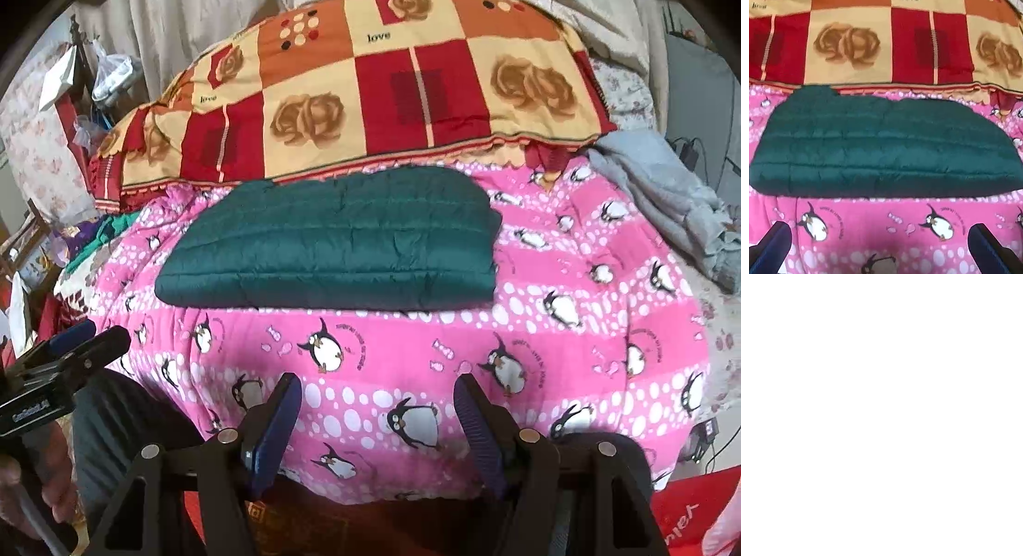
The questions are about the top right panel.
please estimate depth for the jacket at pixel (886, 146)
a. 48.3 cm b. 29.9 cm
b
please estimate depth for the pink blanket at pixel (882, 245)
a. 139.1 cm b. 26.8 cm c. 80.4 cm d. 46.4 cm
b
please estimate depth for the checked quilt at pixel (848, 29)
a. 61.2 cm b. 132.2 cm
a
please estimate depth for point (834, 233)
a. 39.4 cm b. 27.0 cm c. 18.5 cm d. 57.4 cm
b
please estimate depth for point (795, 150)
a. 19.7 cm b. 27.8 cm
b
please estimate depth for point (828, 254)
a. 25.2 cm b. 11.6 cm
a
